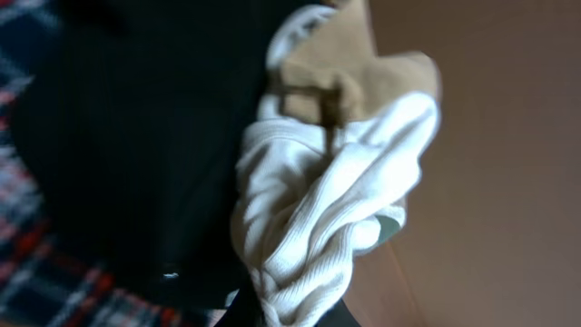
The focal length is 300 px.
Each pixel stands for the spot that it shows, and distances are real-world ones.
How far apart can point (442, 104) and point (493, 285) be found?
380 millimetres

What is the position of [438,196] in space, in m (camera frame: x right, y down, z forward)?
(0.207, 0.045, 0.412)

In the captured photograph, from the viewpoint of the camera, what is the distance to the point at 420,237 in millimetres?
511

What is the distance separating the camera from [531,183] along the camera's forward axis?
0.320 metres

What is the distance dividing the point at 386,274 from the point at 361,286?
0.100m

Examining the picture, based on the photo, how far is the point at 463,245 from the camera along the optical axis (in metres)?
0.463

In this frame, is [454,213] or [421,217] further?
[421,217]

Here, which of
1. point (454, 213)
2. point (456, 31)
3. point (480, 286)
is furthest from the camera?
point (480, 286)

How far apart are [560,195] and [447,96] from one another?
166mm

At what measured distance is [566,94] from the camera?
0.794 feet

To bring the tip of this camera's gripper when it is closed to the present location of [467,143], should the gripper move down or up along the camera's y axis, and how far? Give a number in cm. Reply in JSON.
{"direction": "up", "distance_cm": 5.6}

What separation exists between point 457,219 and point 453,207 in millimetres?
27

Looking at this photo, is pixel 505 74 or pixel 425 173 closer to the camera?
pixel 505 74

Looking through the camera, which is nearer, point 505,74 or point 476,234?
point 505,74

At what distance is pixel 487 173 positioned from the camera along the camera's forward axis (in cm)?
34.2

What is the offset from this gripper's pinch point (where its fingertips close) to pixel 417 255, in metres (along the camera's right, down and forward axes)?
(0.242, 0.141, 0.466)

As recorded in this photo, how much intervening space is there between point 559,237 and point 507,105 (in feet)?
0.673

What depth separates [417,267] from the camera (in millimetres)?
593

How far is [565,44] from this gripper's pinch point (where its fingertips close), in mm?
273

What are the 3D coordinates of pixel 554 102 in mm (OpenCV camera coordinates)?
(227, -54, 251)

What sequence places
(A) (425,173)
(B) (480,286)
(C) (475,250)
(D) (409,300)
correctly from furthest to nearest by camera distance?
1. (D) (409,300)
2. (B) (480,286)
3. (C) (475,250)
4. (A) (425,173)

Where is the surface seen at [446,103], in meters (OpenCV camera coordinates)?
(0.161, -0.064, 0.304)

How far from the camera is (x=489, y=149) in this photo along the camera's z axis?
0.317m

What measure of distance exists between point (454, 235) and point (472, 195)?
0.356 feet

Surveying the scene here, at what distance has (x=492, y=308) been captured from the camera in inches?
21.71

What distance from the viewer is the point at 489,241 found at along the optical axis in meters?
0.424
